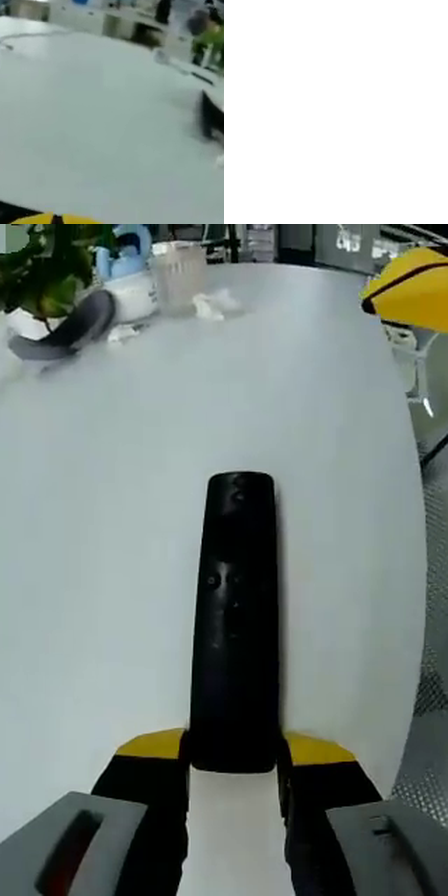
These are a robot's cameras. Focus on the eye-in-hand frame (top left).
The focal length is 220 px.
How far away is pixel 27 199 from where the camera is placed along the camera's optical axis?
23.8 centimetres

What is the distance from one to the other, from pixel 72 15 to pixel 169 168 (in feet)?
8.921

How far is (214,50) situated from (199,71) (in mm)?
483

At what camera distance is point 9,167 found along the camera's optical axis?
270mm

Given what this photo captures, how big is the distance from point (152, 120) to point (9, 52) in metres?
0.491

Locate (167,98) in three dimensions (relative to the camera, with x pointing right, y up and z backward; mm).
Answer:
(156, 36, -606)

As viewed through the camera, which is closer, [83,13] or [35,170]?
[35,170]

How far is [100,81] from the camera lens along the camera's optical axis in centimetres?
58.8

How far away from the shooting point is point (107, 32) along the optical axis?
2.936 m

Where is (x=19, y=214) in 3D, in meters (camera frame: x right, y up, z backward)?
(-0.091, -0.109, -0.198)

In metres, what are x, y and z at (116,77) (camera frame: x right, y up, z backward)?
(0.014, 0.099, -0.641)

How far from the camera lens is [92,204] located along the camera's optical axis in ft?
0.853

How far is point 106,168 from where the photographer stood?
0.324 m

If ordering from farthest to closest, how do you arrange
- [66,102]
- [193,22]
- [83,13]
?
1. [193,22]
2. [83,13]
3. [66,102]

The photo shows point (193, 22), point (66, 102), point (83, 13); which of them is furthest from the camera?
point (193, 22)

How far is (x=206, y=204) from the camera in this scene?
0.999 ft

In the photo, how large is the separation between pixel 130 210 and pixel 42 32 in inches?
35.46

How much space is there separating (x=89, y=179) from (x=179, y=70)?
0.738 meters

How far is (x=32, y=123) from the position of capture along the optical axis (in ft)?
1.198

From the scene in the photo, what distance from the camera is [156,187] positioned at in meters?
0.314

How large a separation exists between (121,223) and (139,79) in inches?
19.42

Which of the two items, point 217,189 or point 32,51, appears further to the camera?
point 32,51

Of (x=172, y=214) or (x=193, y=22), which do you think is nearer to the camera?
(x=172, y=214)
